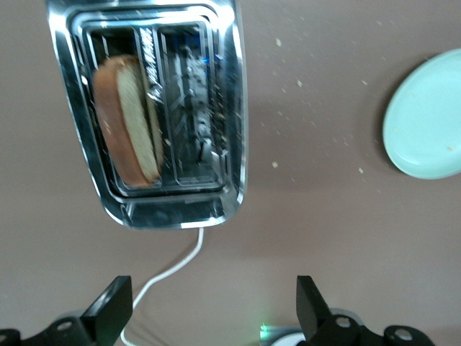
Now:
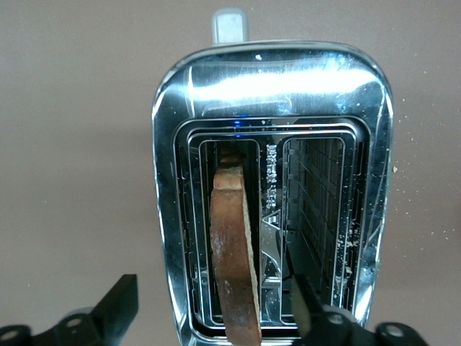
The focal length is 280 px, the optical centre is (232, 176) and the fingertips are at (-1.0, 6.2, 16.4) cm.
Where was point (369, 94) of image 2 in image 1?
out of view
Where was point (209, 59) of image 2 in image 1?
out of view
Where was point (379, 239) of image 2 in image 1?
[244, 111]
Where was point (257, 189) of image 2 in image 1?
[141, 69]
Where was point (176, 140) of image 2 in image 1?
[70, 28]
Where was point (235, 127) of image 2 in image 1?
[115, 16]
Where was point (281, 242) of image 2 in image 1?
[166, 114]
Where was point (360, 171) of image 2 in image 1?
[217, 51]
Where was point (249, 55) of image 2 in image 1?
out of view
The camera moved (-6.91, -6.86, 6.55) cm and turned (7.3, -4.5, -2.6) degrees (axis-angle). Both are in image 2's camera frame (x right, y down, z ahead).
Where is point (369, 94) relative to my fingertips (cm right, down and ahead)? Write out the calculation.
Same point in image 1: out of view, so can't triangulate
Depth ≈ 16.0 cm
Right of the camera = (x - centre x) · depth / focal length = (369 - 232) · 16.0 / 280 = 7.8 cm
Down from the camera = (y - centre y) · depth / focal length = (94 - 176) · 16.0 / 280 = -4.7 cm
From the fingertips = (right, down, depth) - fingertips = (7.8, -4.7, 16.0) - (-1.0, 6.2, 16.4) = (8.8, -10.9, -0.4) cm
Between the fingers? no
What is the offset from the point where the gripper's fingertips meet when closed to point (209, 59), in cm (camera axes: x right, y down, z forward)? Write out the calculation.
Same point in image 1: out of view, so can't triangulate
Depth ≈ 15.8 cm
Right of the camera = (x - centre x) · depth / focal length = (209 - 232) · 15.8 / 280 = -1.3 cm
Down from the camera = (y - centre y) · depth / focal length = (59 - 176) · 15.8 / 280 = -6.6 cm
From the fingertips = (right, down, depth) - fingertips = (-1.3, -6.6, 15.8) - (-1.0, 6.2, 16.4) = (-0.3, -12.8, -0.6) cm
Between the fingers? no
